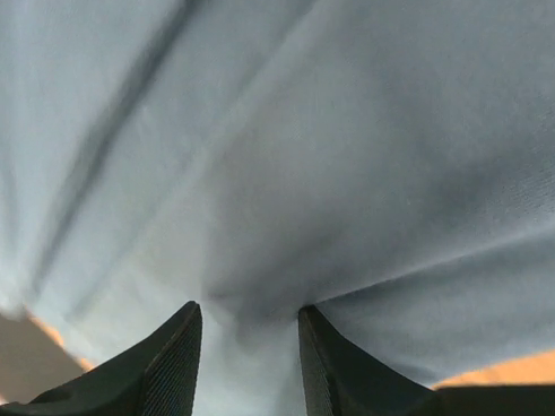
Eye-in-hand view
how far r the fingers from the cloth at pixel (375,148)
=> 69 mm
